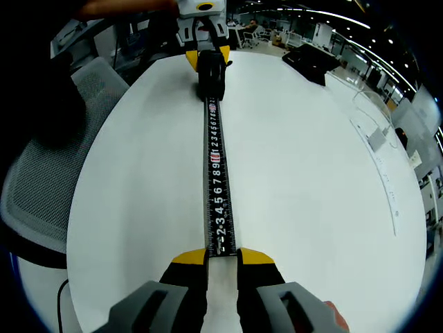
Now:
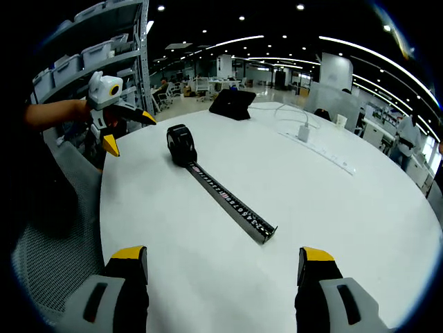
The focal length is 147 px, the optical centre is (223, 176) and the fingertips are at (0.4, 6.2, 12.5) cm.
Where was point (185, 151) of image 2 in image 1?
[211, 81]
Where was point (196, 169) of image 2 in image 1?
[212, 108]
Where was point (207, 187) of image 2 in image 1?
[205, 134]
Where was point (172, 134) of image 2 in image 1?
[203, 56]
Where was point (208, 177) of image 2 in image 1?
[217, 123]
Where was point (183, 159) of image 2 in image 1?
[205, 91]
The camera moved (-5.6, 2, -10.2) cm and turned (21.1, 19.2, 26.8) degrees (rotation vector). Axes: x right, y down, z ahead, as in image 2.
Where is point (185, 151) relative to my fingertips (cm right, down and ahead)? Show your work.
Same point in image 1: (211, 81)
Lens distortion: too large to triangulate
Depth by eye ≈ 31.3 cm
Right of the camera ≈ -8.3 cm
Down from the camera ≈ -5.5 cm
From the fingertips = (right, down, depth) - fingertips = (-8.3, -5.5, 31.3) - (0.4, 6.2, 12.5) = (-8.7, -11.7, 18.8) cm
Would the fingertips close on that exact spot? no
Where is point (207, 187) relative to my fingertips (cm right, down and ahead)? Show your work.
Same point in image 1: (205, 134)
Lens distortion: small
With the camera's turn undone = (205, 134) rotated by (-21.1, -19.2, -26.8) degrees = (147, 212)
Disparity in x = 147 - 207 = -60 px
Pixels from centre = 147 - 223 = -76 px
Depth = (focal length · move right - pixels from centre · move ahead) / disparity = (147 · (-5.6) - (-76) · (-10.2)) / (-60) = (-823.2 - 775.2) / (-60) = -1598.4 / (-60) = 26.6 cm
Right of the camera = (x - centre x) · depth / focal length = (207 - 223) · 26.6 / 147 = -2.9 cm
Down from the camera = (y - centre y) · depth / focal length = (187 - 176) · 26.6 / 147 = 2.0 cm
From the fingertips = (right, down, depth) - fingertips = (-2.9, 2.0, 26.6) - (0.4, 6.2, 12.5) = (-3.3, -4.2, 14.1) cm
Would the fingertips close on that exact spot? no
